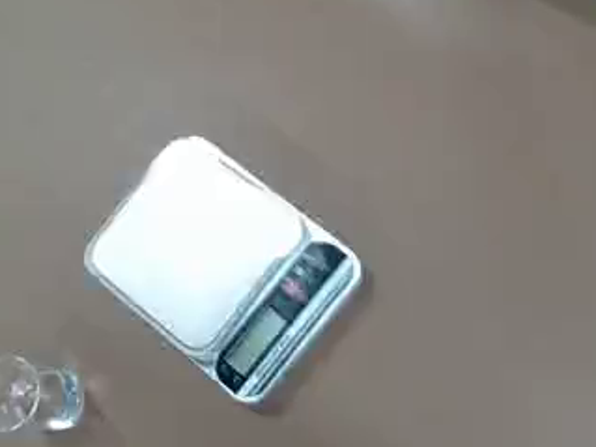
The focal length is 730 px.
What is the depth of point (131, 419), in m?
0.603
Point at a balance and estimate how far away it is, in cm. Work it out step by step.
Location: (238, 279)
Edge pixels: (133, 193), (312, 340)
Span in the image = sqrt((312 - 133)^2 + (340 - 193)^2) = 232 px
Physical span: about 19.6 cm
Depth = focal length * physical span / span in the image = 730 * 19.6 / 232 = 61.7 cm
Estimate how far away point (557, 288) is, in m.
0.554
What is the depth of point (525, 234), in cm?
56.9
